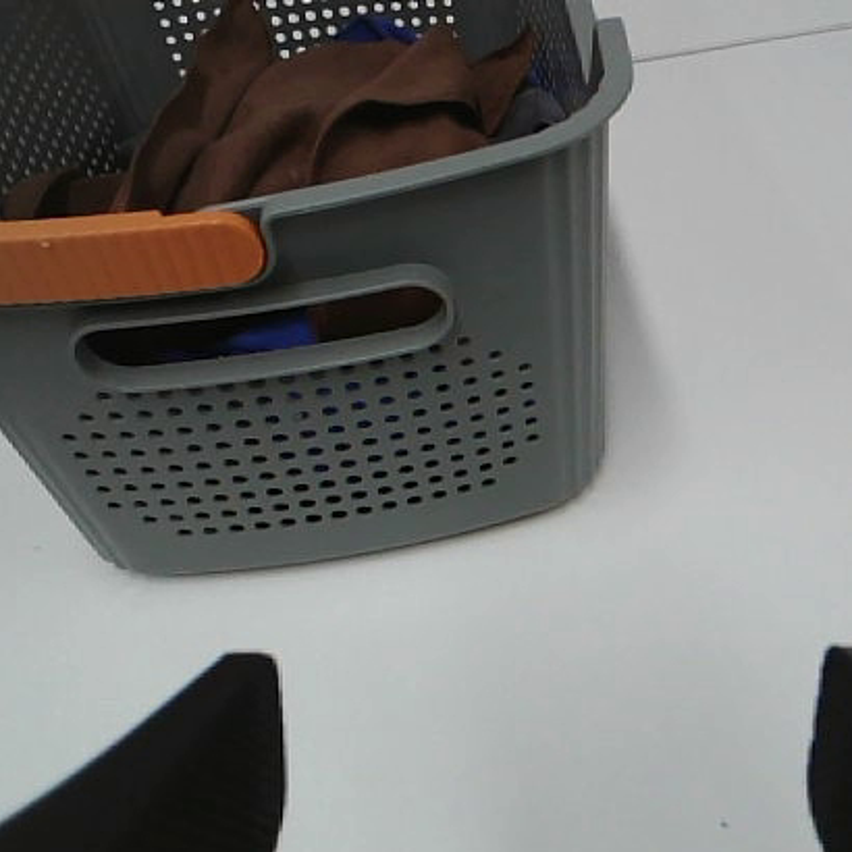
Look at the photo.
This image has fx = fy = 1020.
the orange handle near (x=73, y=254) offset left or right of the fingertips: 13 cm to the left
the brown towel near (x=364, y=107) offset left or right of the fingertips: 7 cm to the left
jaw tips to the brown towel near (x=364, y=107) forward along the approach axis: 34 cm
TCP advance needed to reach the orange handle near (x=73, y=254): 19 cm
